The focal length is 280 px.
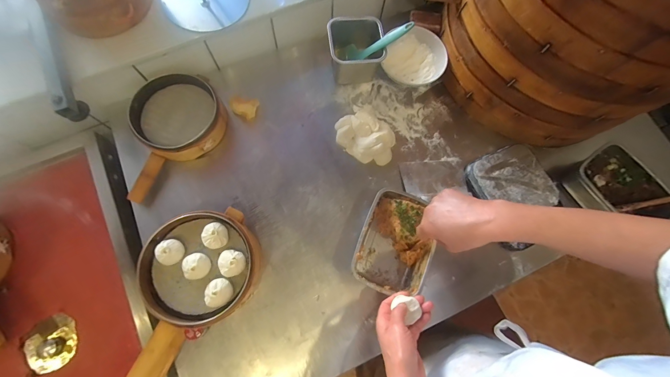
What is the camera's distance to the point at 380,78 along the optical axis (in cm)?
69.4

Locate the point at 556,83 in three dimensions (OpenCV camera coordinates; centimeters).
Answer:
(37.9, -17.9, 48.5)

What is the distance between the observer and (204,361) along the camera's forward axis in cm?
52.4

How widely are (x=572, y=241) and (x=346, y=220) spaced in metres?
0.363

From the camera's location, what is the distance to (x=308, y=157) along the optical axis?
62.8 centimetres

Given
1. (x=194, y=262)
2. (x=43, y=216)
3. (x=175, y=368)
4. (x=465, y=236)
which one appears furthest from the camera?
(x=43, y=216)

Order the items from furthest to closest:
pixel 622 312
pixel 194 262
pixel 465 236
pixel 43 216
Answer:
1. pixel 622 312
2. pixel 43 216
3. pixel 194 262
4. pixel 465 236

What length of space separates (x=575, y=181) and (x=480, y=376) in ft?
1.657

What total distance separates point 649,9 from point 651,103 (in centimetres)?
22.9

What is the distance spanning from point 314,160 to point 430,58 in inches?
14.49

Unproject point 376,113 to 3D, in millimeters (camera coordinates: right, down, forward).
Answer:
(98, -175, 666)

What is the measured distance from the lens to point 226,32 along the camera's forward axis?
0.631 metres

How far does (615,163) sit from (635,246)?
0.395 metres

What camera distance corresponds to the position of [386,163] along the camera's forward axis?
628 mm

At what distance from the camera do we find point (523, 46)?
47.4 cm

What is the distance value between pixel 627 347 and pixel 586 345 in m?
0.143

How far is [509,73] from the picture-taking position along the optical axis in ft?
1.729

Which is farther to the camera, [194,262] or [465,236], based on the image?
[194,262]

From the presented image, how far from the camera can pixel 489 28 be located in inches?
20.09

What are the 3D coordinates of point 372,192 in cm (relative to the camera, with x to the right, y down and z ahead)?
(8.2, 0.9, 61.2)

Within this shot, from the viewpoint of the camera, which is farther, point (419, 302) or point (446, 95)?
point (446, 95)

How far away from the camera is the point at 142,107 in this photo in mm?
601

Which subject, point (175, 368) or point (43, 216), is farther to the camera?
point (43, 216)
